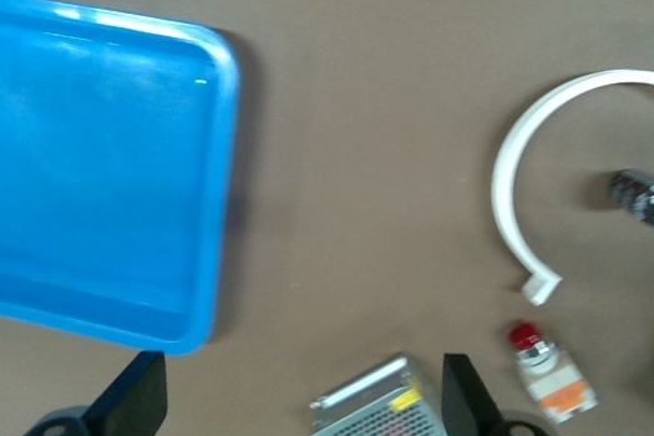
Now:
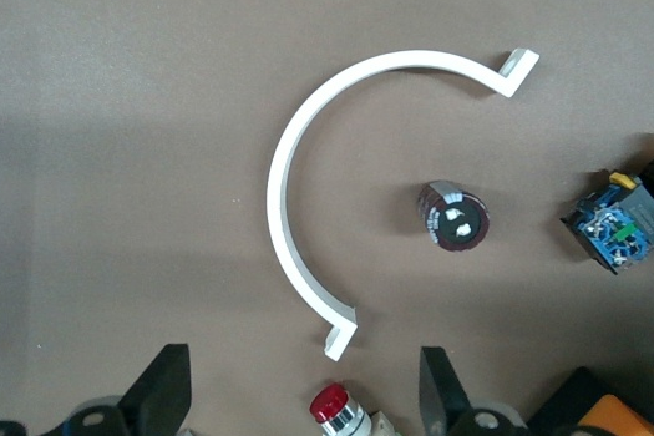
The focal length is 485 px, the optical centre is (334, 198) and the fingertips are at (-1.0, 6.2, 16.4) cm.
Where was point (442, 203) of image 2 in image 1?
[650, 190]
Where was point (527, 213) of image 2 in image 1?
out of view
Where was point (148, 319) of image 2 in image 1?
[383, 270]
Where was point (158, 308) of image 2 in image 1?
[391, 261]
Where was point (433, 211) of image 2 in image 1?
[642, 196]
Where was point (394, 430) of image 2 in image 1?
[571, 359]
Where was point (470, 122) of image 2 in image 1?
out of view
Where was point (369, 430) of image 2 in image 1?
[557, 358]
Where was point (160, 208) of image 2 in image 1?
[400, 185]
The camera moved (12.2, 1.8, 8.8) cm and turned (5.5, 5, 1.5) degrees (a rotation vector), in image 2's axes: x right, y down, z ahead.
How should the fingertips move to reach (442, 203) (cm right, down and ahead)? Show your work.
Same point in image 1: (650, 190)
Lens distortion: small
Without the rotation = (650, 190) rotated by (-5.5, -5, -1.5) degrees = (594, 229)
Parallax in x = 594 - 442 = 152 px
Pixels from centre = 594 - 334 = 260 px
Depth = (focal length * move right - pixels from centre * move ahead) / parallax = (485 * 12.2 - 260 * 8.8) / 152 = (5917 - 2288) / 152 = 3629 / 152 = 23.9 cm
Right of the camera = (x - centre x) * depth / focal length = (442 - 334) * 23.9 / 485 = 5.3 cm
Down from the camera = (y - centre y) * depth / focal length = (203 - 198) * 23.9 / 485 = 0.2 cm
Offset = (right, down, depth) - fingertips = (5.3, 0.2, 23.9) - (-1.0, 6.2, 16.4) = (6.3, -6.0, 7.5) cm
Between the fingers? no
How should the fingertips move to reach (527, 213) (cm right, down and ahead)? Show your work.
Same point in image 1: out of view, so can't triangulate
Estimated depth ~ 27.9 cm
Right of the camera = (x - centre x) * depth / focal length = (527 - 334) * 27.9 / 485 = 11.1 cm
Down from the camera = (y - centre y) * depth / focal length = (213 - 198) * 27.9 / 485 = 0.9 cm
Offset = (right, down, depth) - fingertips = (11.1, 0.9, 27.9) - (-1.0, 6.2, 16.4) = (12.1, -5.3, 11.5) cm
Between the fingers? no
